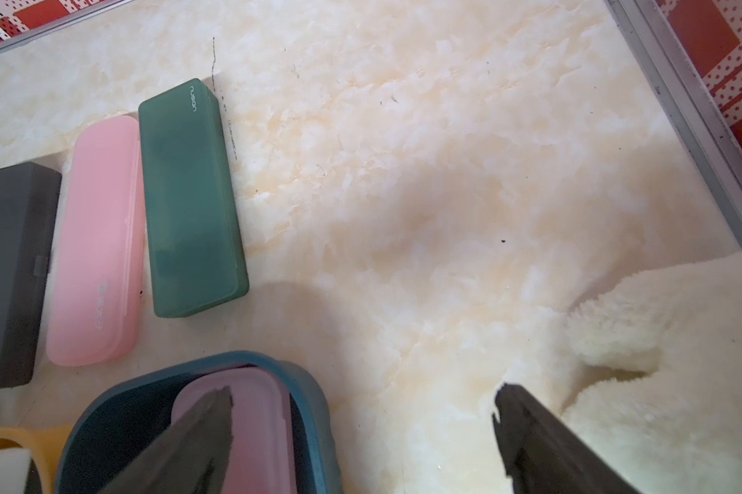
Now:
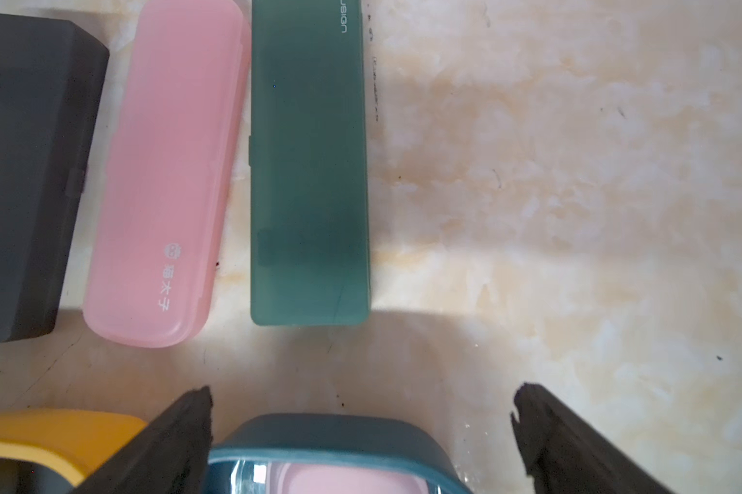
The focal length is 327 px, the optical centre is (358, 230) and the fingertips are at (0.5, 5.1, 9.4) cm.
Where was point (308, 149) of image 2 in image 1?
[182, 189]
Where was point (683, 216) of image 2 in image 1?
[451, 151]
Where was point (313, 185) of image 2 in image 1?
[189, 211]
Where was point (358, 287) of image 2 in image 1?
[227, 269]
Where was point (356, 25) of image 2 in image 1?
[205, 104]
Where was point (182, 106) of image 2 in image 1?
[103, 190]
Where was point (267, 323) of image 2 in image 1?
[170, 315]
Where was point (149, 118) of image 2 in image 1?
[83, 205]
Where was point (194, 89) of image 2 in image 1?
[110, 177]
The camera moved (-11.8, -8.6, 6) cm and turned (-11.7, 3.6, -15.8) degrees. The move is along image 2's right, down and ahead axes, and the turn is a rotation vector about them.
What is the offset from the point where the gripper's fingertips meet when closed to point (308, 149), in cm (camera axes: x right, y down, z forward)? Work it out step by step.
Match in image 1: (182, 189)
Lens distortion: small
Without the rotation = (182, 189) rotated by (11.7, -3.6, 15.8) degrees = (172, 61)
Parallax in x = 172 − 308 = -136 px
Pixels from centre = 172 − 358 = -186 px
Depth = (focal length × move right − pixels from centre × move ahead) / parallax = (327 × (-11.8) − (-186) × 6) / (-136) = (-3858.6 − (-1116)) / (-136) = -2742.6 / (-136) = 20.2 cm
Right of the camera ≈ -3.1 cm
Down from the camera ≈ -4.7 cm
From the fingertips = (right, down, depth) − fingertips = (-3.1, -4.7, 20.2) − (0.5, 5.1, 9.4) = (-3.6, -9.8, 10.8) cm
Would the fingertips close on that exact spot? no
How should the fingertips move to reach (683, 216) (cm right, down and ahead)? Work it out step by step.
Match in image 1: (451, 151)
Lens distortion: small
Without the rotation = (451, 151) rotated by (11.7, -3.6, 15.8) degrees = (463, 107)
Parallax in x = 463 − 683 = -220 px
Pixels from centre = 463 − 358 = 105 px
Depth = (focal length × move right − pixels from centre × move ahead) / parallax = (327 × (-11.8) − 105 × 6) / (-220) = (-3858.6 − 630) / (-220) = -4488.6 / (-220) = 20.4 cm
Right of the camera = (x − centre x) × depth / focal length = (683 − 358) × 20.4 / 327 = 20.3 cm
Down from the camera = (y − centre y) × depth / focal length = (216 − 230) × 20.4 / 327 = -0.9 cm
From the fingertips = (right, down, depth) − fingertips = (20.3, -0.9, 20.4) − (0.5, 5.1, 9.4) = (19.8, -6.0, 11.0) cm
Would the fingertips close on that exact spot? no
